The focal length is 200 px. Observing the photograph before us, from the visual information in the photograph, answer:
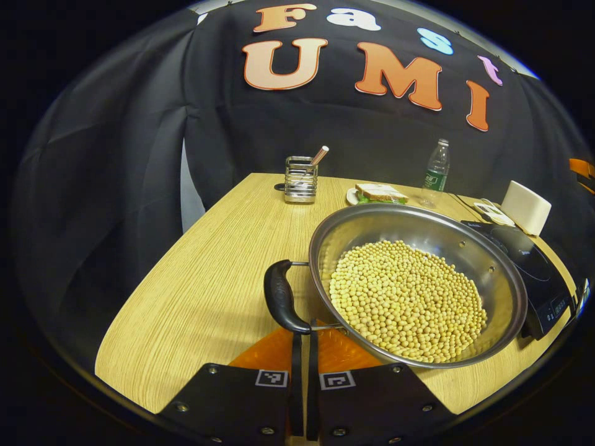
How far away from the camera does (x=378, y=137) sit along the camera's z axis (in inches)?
23.74

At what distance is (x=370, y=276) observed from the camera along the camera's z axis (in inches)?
8.81

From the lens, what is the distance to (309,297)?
207 mm

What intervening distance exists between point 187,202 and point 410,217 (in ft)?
2.40

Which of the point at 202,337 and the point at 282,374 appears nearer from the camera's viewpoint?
the point at 282,374

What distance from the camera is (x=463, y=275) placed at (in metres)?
0.21

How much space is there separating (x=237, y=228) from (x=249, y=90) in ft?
2.07

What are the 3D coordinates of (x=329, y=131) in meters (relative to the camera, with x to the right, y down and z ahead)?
(0.111, -0.372, 0.629)

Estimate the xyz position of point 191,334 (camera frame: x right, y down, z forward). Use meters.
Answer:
(-0.107, 0.125, 0.147)

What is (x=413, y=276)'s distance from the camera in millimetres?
222

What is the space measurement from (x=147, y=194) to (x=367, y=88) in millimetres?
856

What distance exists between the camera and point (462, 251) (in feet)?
0.76

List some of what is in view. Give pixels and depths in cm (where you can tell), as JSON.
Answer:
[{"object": "steel pot", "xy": [385, 223], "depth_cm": 28.5}, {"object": "water bottle", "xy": [436, 173]}, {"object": "plate", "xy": [351, 197], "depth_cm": 47.0}, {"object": "wooden table", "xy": [198, 291], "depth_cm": 20.1}, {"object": "wire holder", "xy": [299, 180]}, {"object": "black induction cooktop", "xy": [537, 272]}]

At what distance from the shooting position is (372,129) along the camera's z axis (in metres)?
0.59

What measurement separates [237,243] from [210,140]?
1.955ft

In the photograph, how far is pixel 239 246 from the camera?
0.938 feet

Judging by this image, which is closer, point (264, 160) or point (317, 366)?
point (317, 366)

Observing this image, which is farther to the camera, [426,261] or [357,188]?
[357,188]
